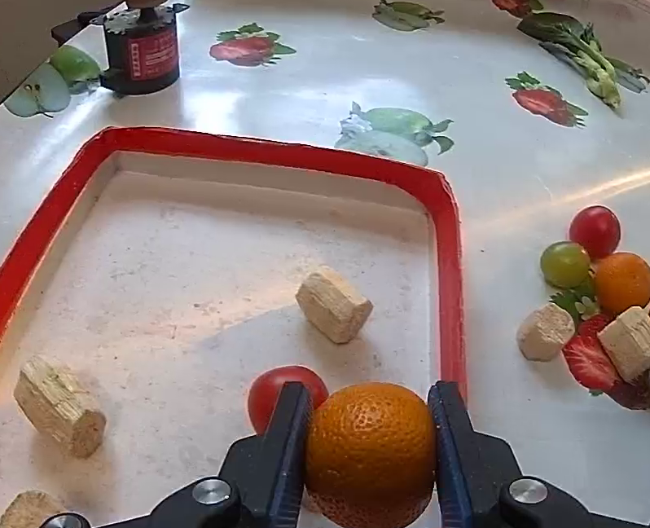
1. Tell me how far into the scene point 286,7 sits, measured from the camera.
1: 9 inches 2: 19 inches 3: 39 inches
2
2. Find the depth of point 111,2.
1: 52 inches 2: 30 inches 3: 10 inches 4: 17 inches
1
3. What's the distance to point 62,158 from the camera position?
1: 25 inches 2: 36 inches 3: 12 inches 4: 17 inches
3
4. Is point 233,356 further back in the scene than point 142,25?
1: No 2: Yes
1
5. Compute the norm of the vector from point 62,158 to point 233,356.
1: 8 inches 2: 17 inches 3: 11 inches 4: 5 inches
1
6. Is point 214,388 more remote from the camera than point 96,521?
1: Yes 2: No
1
